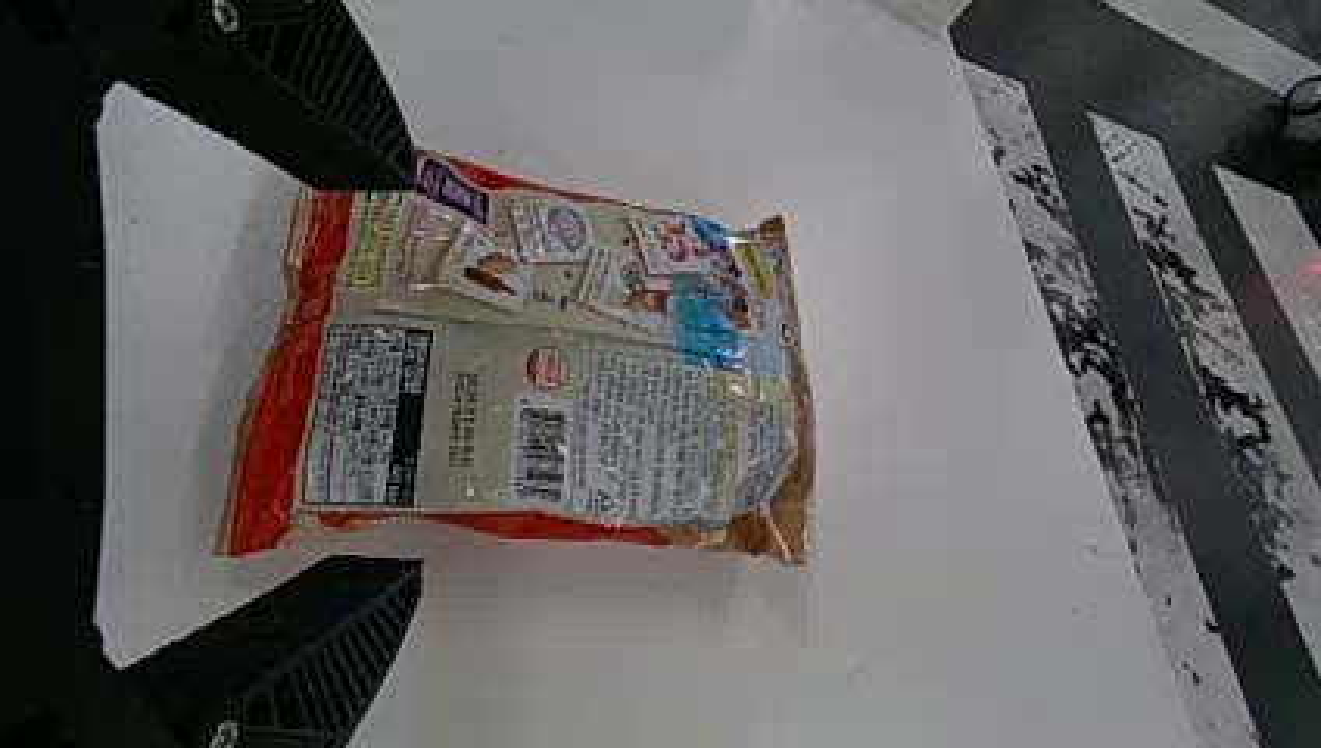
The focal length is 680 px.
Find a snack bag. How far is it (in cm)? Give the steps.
Pixel: (534, 378)
Endpoints: (272, 352), (802, 361)
Size in the image = √((802 − 272)² + (361 − 352)²) = 530 px
Physical size ≈ 19.6 cm
Distance = focal length × physical size ÷ size in the image = 680 × 19.6 ÷ 530 = 25.1 cm
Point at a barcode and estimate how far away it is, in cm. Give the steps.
Pixel: (543, 425)
Endpoints: (540, 409), (540, 500)
Size in the image = 500 − 409 = 91 px
Physical size ≈ 3.0 cm
Distance = focal length × physical size ÷ size in the image = 680 × 3.0 ÷ 91 = 22.4 cm
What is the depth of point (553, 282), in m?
0.255
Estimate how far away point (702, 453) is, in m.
0.247
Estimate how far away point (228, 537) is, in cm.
20.9
